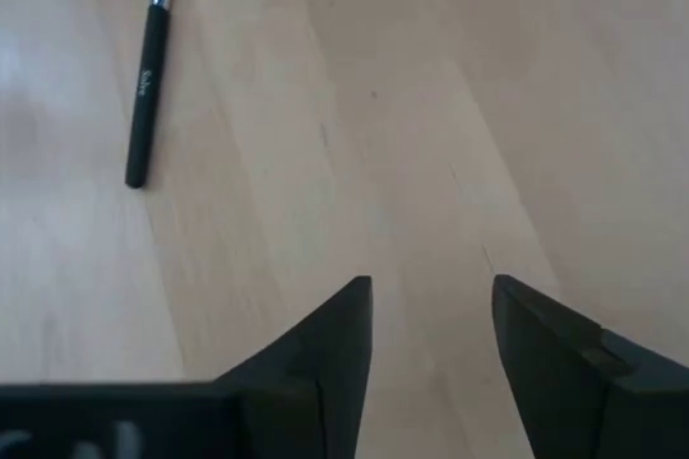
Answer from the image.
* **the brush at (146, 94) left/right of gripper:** left
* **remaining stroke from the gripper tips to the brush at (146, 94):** 4 inches
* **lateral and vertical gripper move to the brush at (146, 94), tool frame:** 5 inches to the left; 2 inches up
